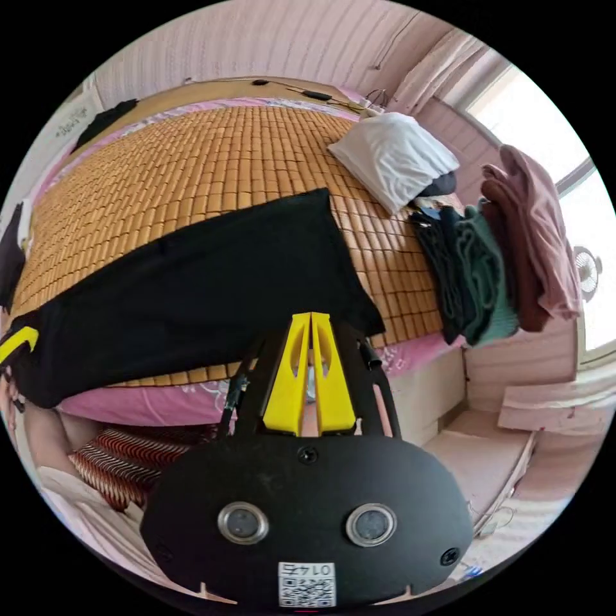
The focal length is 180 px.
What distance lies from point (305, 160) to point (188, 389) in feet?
1.46

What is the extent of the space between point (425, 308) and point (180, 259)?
381 mm

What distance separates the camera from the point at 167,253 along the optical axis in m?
0.19

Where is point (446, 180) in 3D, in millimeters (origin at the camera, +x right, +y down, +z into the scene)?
(348, -341, 298)

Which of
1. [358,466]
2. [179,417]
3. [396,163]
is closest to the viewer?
[358,466]

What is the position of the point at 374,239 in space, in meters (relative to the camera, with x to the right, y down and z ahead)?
(0.110, -0.127, 0.278)

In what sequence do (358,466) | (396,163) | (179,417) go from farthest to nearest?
(396,163)
(179,417)
(358,466)

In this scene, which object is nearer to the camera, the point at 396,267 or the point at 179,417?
the point at 179,417

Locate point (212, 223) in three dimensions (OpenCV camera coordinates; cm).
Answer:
(-13.3, -12.5, 20.8)

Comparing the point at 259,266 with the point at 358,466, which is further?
the point at 259,266

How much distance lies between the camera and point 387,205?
28.9cm

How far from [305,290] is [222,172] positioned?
271 millimetres

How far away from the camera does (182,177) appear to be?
0.22m

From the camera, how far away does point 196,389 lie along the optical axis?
6.91 inches

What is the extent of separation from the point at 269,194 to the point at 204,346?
0.802 ft

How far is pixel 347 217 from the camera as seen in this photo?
0.901 feet

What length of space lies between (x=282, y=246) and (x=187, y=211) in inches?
6.59

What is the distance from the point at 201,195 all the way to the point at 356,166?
30.5cm

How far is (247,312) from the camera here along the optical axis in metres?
0.20

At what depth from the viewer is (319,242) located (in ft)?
0.79

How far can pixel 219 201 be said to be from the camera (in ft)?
0.74

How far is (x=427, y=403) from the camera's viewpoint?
867 millimetres

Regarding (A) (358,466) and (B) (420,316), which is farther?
(B) (420,316)
